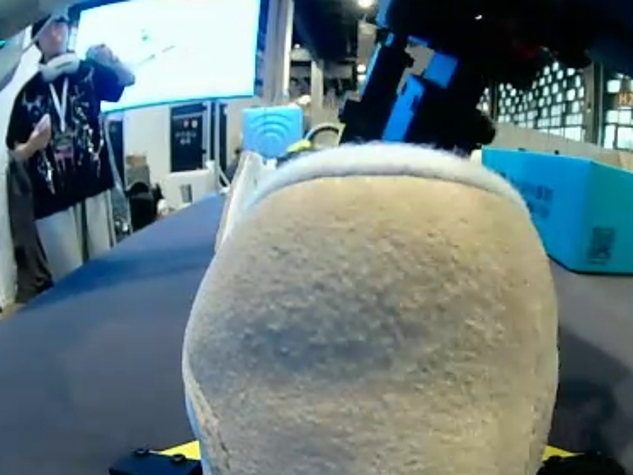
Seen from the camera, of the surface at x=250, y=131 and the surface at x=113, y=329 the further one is the surface at x=250, y=131.
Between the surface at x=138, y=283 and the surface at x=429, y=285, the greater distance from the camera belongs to the surface at x=138, y=283.
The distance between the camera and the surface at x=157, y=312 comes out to 27.7 cm.
